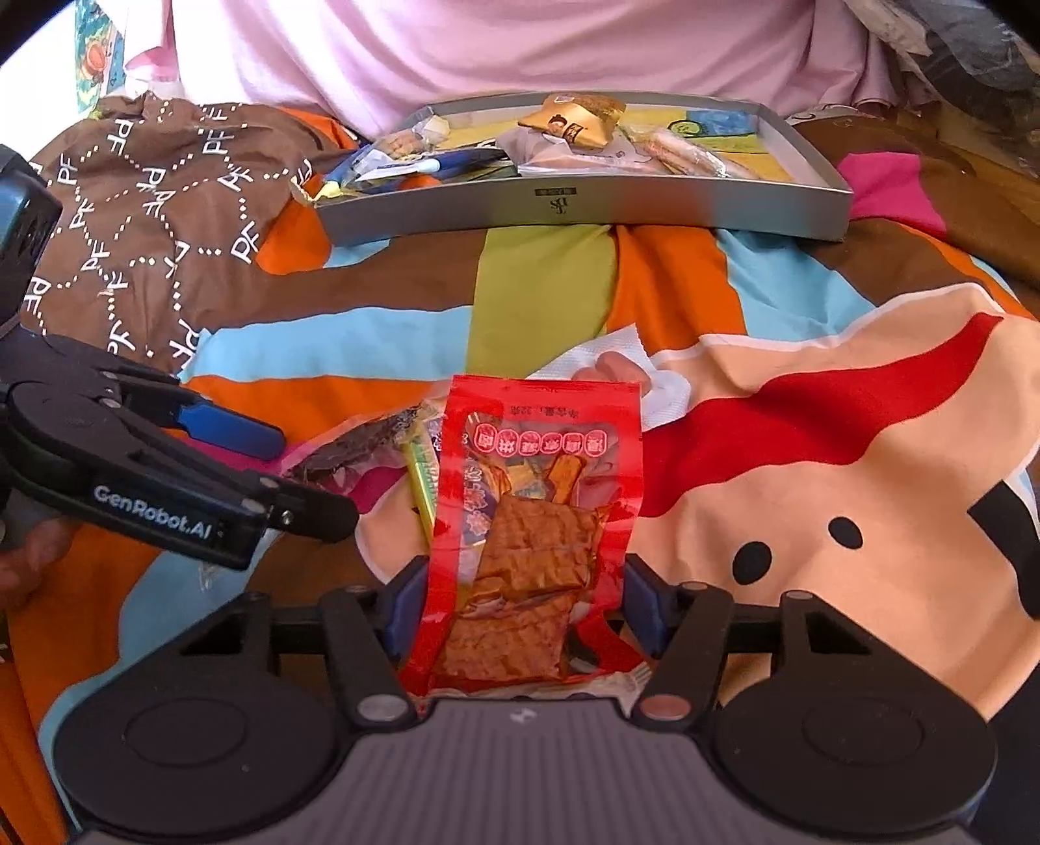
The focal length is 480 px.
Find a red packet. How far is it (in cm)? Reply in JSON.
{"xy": [539, 494], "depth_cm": 15.1}
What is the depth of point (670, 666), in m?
0.066
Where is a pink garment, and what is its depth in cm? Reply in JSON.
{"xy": [366, 63], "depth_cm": 38.4}
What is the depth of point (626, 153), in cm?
26.0
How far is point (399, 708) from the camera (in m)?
0.056
